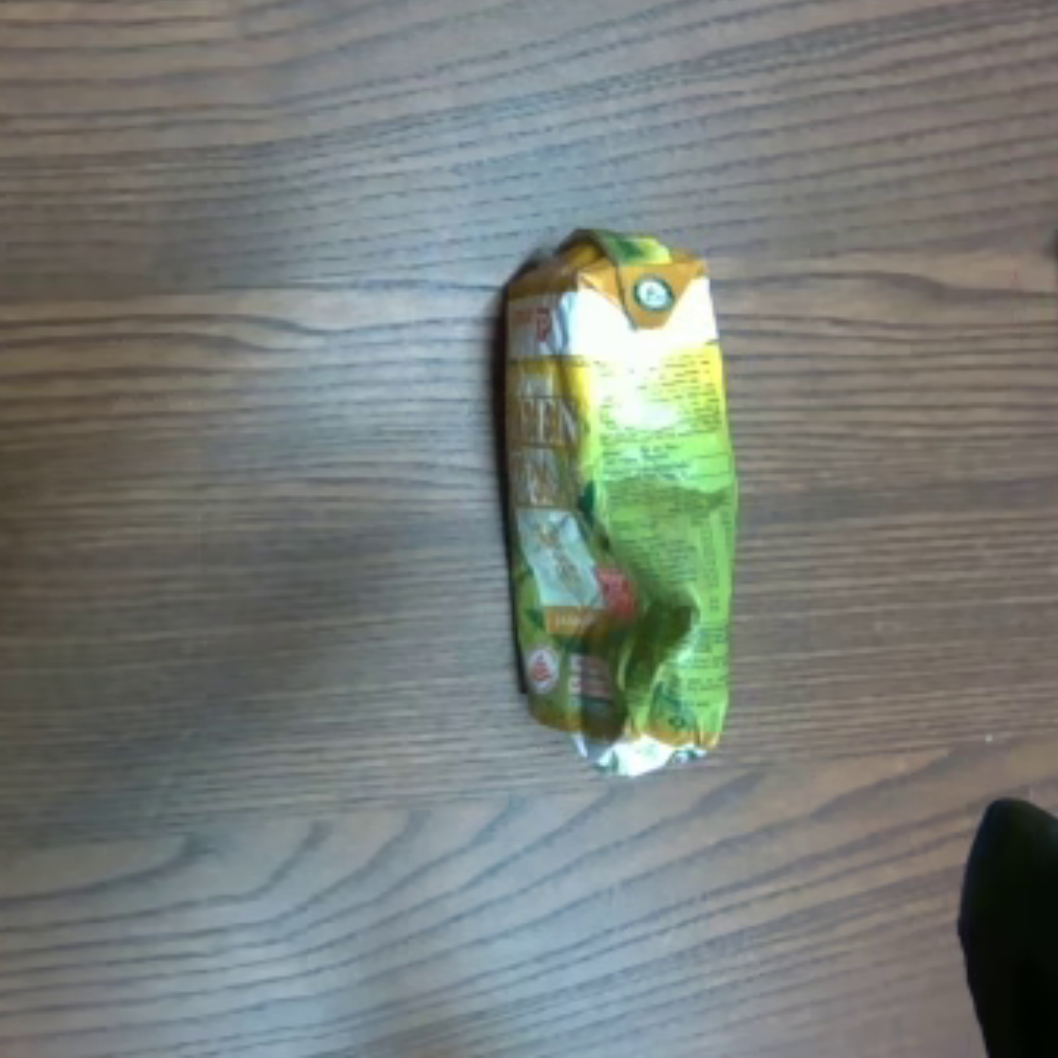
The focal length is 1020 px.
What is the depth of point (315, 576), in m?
0.303
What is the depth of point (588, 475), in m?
0.259
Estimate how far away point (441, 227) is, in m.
0.295
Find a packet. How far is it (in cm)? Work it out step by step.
Pixel: (620, 463)
Opposite edges: (621, 237), (621, 773)
Apparent size = 773 - 237 = 536 px
True size ~ 14.2 cm
Distance from the camera = focal length * true size / apparent size = 1020 * 14.2 / 536 = 27.0 cm
